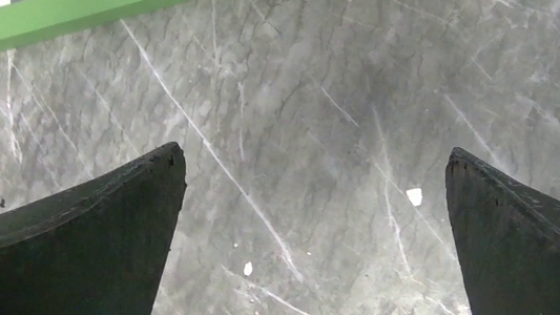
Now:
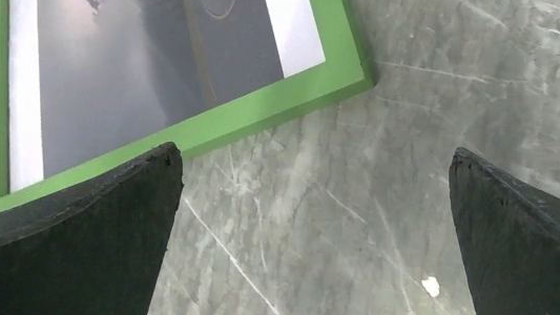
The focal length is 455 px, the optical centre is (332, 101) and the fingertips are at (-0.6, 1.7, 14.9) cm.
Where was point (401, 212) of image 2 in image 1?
[398, 122]
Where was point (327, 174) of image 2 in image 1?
[324, 71]
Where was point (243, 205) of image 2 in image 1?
[223, 88]
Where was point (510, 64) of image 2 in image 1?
out of view
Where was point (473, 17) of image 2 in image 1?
out of view
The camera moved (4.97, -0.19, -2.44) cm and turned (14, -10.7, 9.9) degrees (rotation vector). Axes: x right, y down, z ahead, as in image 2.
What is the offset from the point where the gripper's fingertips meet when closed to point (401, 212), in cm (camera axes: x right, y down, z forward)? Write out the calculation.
In image 1: (398, 122)
Lens distortion: small
With the camera's turn undone = (398, 122) rotated by (-14, 10.7, -9.9) degrees = (506, 220)
Shift in x = 506 − 401 = 105 px
Pixels from centre = 506 − 332 = 174 px
Depth = (focal length × move right − pixels from centre × move ahead) ÷ shift = (455 × 4.97 − 174 × (-2.44)) ÷ 105 = (2261.35 − (-424.56)) ÷ 105 = 2685.91 ÷ 105 = 25.6 cm
Right of the camera = (x − centre x) × depth ÷ focal length = (401 − 332) × 25.6 ÷ 455 = 3.9 cm
Down from the camera = (y − centre y) × depth ÷ focal length = (212 − 101) × 25.6 ÷ 455 = 6.2 cm
Offset = (right, down, depth) − fingertips = (3.9, 6.2, 25.6) − (-0.6, 1.7, 14.9) = (4.5, 4.5, 10.7) cm
If I closed now, would that point be between the fingertips? no
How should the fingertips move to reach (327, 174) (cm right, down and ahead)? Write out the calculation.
In image 1: (324, 71)
Lens distortion: small
With the camera's turn undone = (324, 71) rotated by (-14, 10.7, -9.9) degrees = (415, 178)
Shift in x = 415 − 327 = 88 px
Pixels from centre = 415 − 332 = 83 px
Depth = (focal length × move right − pixels from centre × move ahead) ÷ shift = (455 × 4.97 − 83 × (-2.44)) ÷ 88 = (2261.35 − (-202.52)) ÷ 88 = 2463.87 ÷ 88 = 28.0 cm
Right of the camera = (x − centre x) × depth ÷ focal length = (327 − 332) × 28.0 ÷ 455 = -0.3 cm
Down from the camera = (y − centre y) × depth ÷ focal length = (174 − 101) × 28.0 ÷ 455 = 4.5 cm
Offset = (right, down, depth) − fingertips = (-0.3, 4.5, 28.0) − (-0.6, 1.7, 14.9) = (0.3, 2.8, 13.1) cm
If I closed now, would that point be between the fingertips? no
